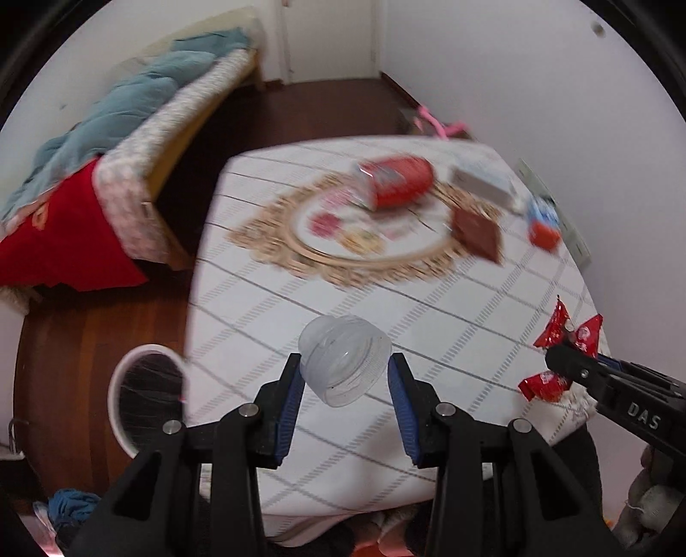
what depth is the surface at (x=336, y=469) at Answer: 19.8cm.
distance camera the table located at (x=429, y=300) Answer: Roughly 28.0cm.
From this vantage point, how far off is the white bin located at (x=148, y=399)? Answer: The white bin located at (x=148, y=399) sits about 45.6cm away.
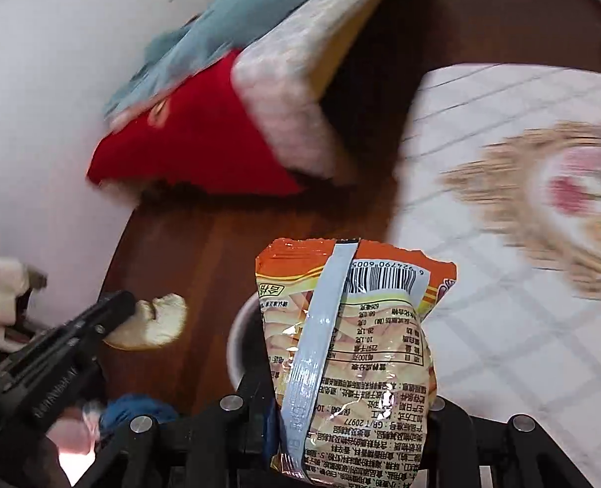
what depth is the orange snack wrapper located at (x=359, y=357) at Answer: 7.8cm.
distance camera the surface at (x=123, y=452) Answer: Roughly 5.4cm.
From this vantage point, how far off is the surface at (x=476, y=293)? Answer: The surface at (x=476, y=293) sits about 22.3cm away.
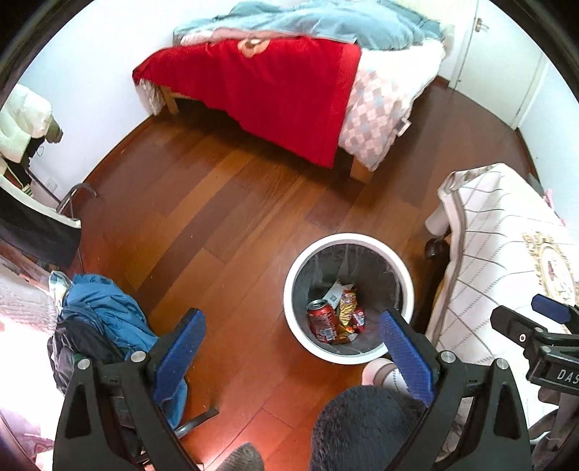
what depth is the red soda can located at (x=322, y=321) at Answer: 52.2cm.
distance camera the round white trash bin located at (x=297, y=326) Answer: Roughly 36.2cm.
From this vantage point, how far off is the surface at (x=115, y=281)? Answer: The surface at (x=115, y=281) sits about 69.2cm away.
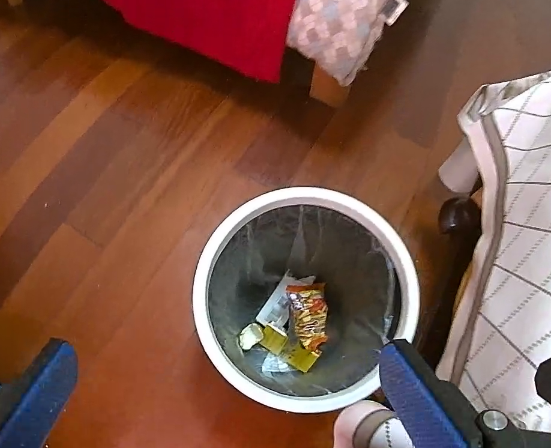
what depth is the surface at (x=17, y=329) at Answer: 57.0cm.
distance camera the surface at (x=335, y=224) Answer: Roughly 45.6cm.
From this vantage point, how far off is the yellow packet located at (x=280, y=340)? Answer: The yellow packet located at (x=280, y=340) sits about 57.5cm away.
